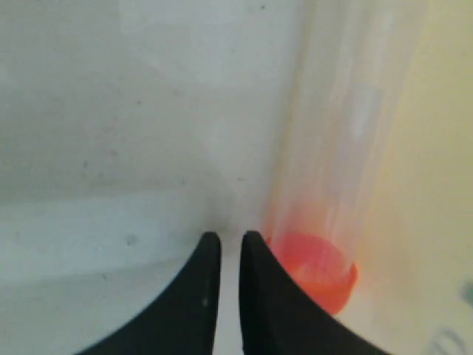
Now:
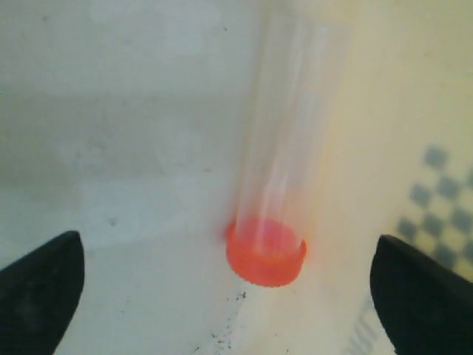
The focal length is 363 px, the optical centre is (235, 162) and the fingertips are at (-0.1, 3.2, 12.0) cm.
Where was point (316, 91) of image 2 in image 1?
[375, 83]
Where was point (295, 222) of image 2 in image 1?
[342, 242]
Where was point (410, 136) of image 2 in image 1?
out of view
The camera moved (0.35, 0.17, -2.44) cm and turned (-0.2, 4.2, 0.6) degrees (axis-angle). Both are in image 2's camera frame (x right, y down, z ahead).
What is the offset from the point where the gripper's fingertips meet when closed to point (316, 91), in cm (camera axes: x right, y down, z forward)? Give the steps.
Match in image 1: (375, 83)
Lens distortion: small
Without the rotation = (375, 83) rotated by (0.2, -4.2, -0.6) degrees = (345, 82)
Parallax in x = 345 - 316 = 29 px
Pixels from centre = 345 - 235 = 110 px
Depth = (focal length * move right - pixels from centre * move ahead) / parallax = (363 * 0.35 - 110 * (-2.44)) / 29 = (127.05 - (-268.4)) / 29 = 395.45 / 29 = 13.6 cm
Right of the camera = (x - centre x) * depth / focal length = (316 - 235) * 13.6 / 363 = 3.0 cm
Down from the camera = (y - centre y) * depth / focal length = (91 - 162) * 13.6 / 363 = -2.7 cm
Offset = (right, down, depth) - fingertips = (3.0, -2.7, 13.6) - (-0.1, 3.2, 12.0) = (3.1, -5.9, 1.6) cm
Between the fingers? no
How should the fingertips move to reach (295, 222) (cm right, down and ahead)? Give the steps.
Match in image 1: (342, 242)
Lens distortion: small
Without the rotation = (342, 242) rotated by (0.2, -4.2, -0.6) degrees = (314, 238)
Parallax in x = 314 - 295 = 19 px
Pixels from centre = 314 - 235 = 79 px
Depth = (focal length * move right - pixels from centre * move ahead) / parallax = (363 * 0.35 - 79 * (-2.44)) / 19 = (127.05 - (-192.76)) / 19 = 319.81 / 19 = 16.8 cm
Right of the camera = (x - centre x) * depth / focal length = (295 - 235) * 16.8 / 363 = 2.8 cm
Down from the camera = (y - centre y) * depth / focal length = (222 - 162) * 16.8 / 363 = 2.8 cm
Offset = (right, down, depth) - fingertips = (2.8, 2.8, 16.8) - (-0.1, 3.2, 12.0) = (2.9, -0.4, 4.8) cm
Between the fingers? no
